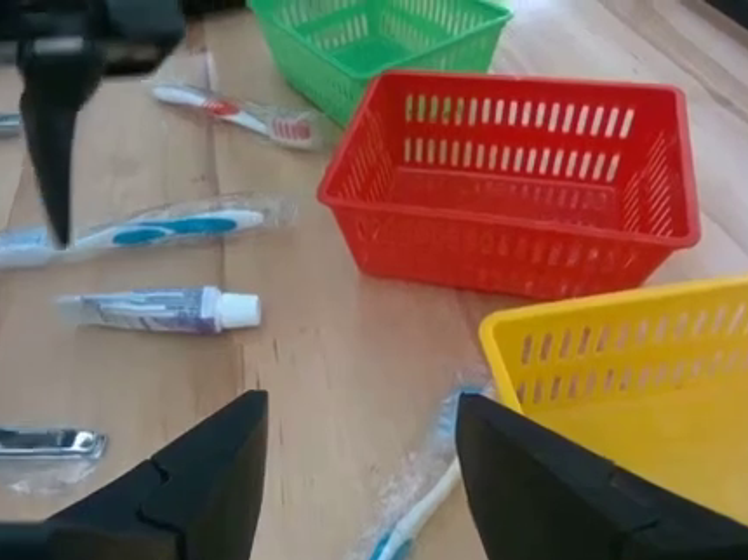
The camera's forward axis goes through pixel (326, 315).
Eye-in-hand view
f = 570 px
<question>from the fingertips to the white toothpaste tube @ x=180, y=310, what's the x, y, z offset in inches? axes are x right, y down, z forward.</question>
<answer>[-3.0, -0.8, 6.1]</answer>
